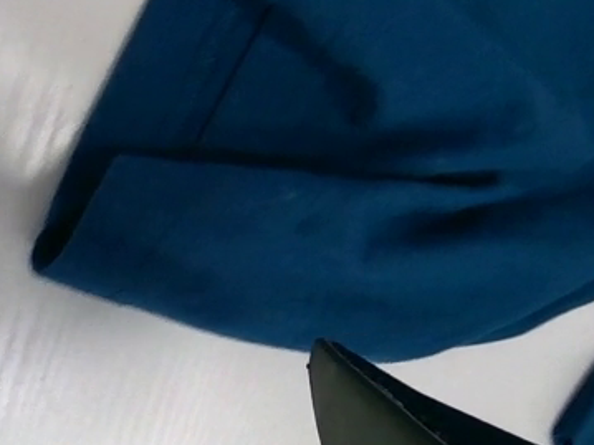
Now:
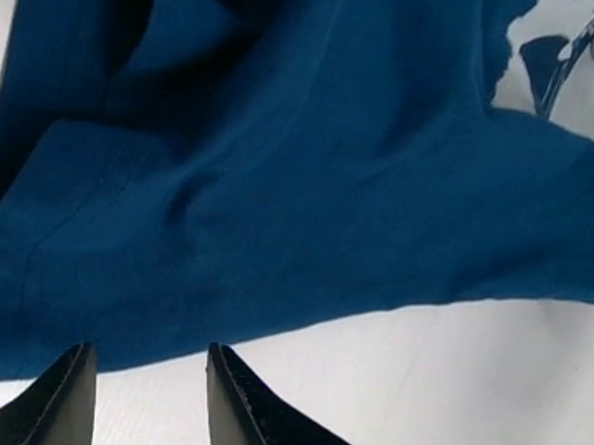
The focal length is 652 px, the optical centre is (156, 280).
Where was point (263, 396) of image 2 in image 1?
on the gripper
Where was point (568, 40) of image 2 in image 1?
out of view
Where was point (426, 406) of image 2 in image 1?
out of view
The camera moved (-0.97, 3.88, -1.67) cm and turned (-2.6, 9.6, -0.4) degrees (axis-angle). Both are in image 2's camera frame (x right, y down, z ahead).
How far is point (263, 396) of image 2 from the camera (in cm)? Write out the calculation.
Match in image 1: it moves with the camera, so can't triangulate
Estimated depth ≈ 10.6 cm
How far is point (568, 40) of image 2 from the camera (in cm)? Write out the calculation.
Match in image 1: out of view, so can't triangulate
Estimated depth ≈ 33.7 cm
